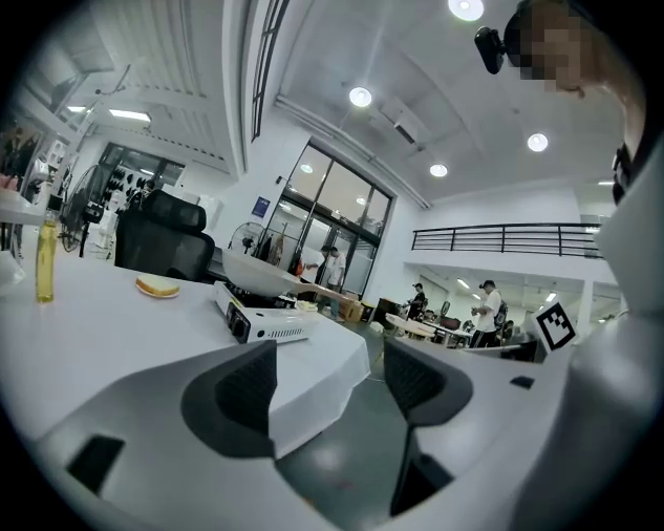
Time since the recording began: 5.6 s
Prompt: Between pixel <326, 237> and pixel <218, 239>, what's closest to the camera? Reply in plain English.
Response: Looks like pixel <218, 239>.

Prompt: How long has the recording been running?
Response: The recording has been running for 5.6 s.

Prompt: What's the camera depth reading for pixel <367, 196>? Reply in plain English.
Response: 5.12 meters or so.

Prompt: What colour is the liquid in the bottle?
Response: Yellow.

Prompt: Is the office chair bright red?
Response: No, it's black.

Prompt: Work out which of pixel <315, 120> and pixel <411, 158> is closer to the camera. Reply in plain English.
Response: Pixel <315, 120>, by the look of it.

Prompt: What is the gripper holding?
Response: The gripper isn't holding anything.

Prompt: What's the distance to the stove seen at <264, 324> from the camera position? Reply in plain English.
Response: Depth: 0.38 meters.

